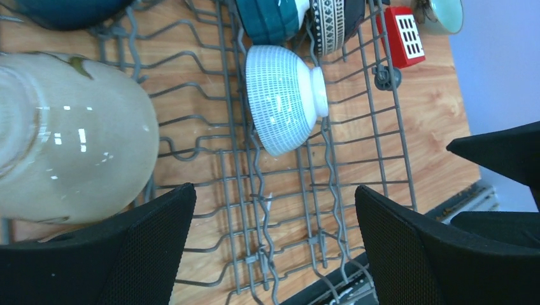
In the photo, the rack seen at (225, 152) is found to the left of the gripper.
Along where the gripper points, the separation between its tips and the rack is 10.8 cm.
